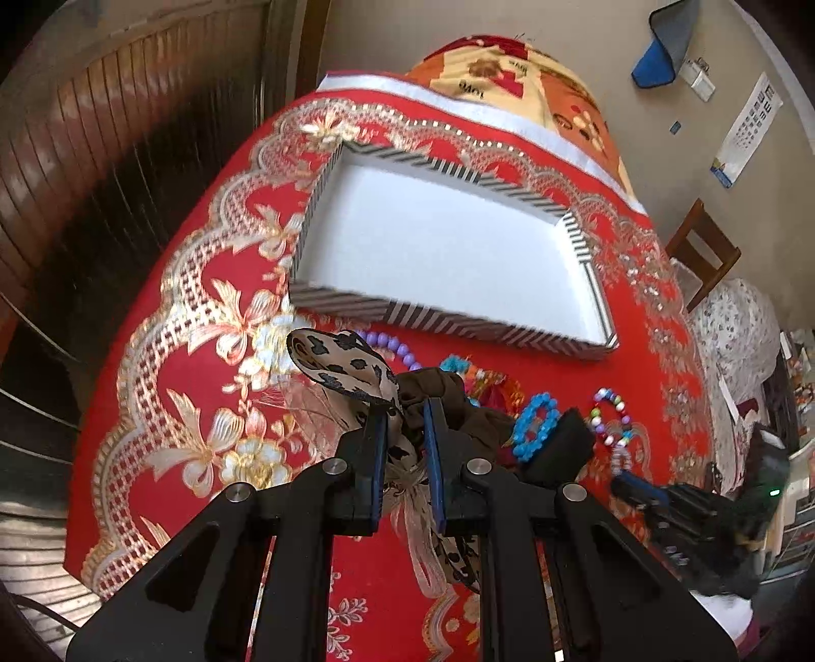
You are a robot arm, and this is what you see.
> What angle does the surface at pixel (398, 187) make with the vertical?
88°
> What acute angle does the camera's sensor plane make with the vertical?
58°
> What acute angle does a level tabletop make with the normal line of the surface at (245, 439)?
90°
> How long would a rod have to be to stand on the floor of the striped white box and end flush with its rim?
3.7 centimetres
